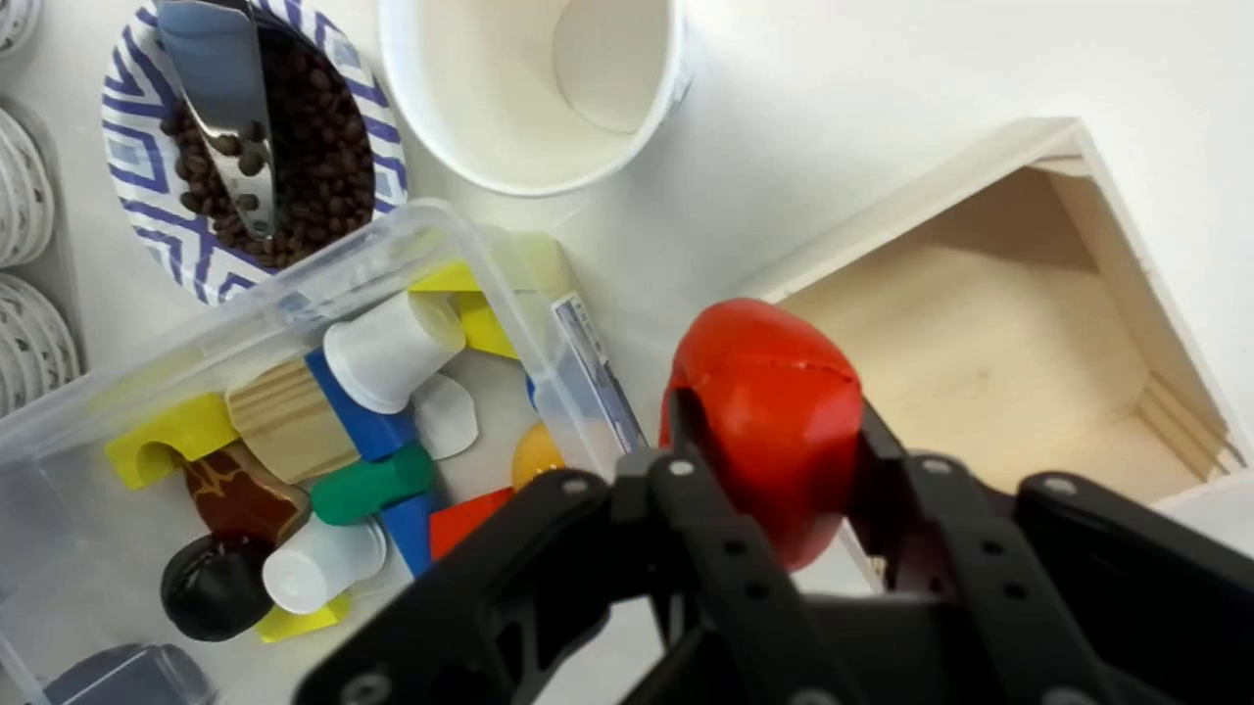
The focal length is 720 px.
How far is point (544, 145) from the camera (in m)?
0.25
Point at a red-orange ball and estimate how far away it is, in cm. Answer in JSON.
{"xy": [768, 393], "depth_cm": 14.3}
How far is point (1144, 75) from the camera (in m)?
0.26
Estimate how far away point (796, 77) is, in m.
0.28
